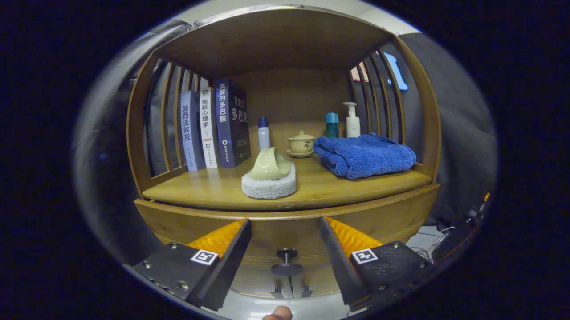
I need to know: is the surface at <360, 185> over 50 centimetres from the camera?
(A) No
(B) Yes
Answer: A
Which lies at a shorter distance from the camera: the surface at <364, 94> or the surface at <195, 105>?
(A) the surface at <195, 105>
(B) the surface at <364, 94>
Answer: A
The surface at <312, 122> nearer to the lens than the surface at <180, 248>?
(A) Yes
(B) No
Answer: B
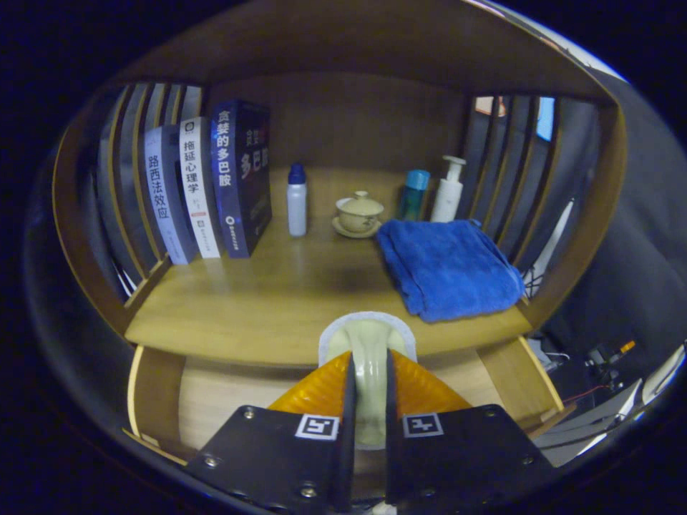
I need to know: is the surface at <245, 314> over 10 centimetres from the camera?
(A) Yes
(B) No
Answer: A
Which lies at a shorter distance from the camera: the surface at <476, 194> or the surface at <340, 312>?
(A) the surface at <476, 194>
(B) the surface at <340, 312>
Answer: B
The surface at <373, 366> nearer to the lens than the surface at <481, 158>?
(A) Yes
(B) No
Answer: A
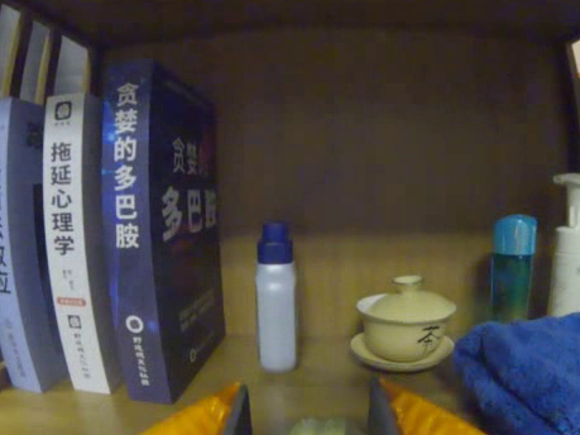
I need to know: is the surface at <157, 292> over 10 centimetres from the camera?
(A) Yes
(B) No
Answer: A
Which lies at a shorter distance from the camera: the surface at <262, 248> or the surface at <144, 318>?
(A) the surface at <144, 318>
(B) the surface at <262, 248>
Answer: A
The surface at <410, 63> nearer to the lens than the surface at <137, 12>?
(A) Yes
(B) No
Answer: B
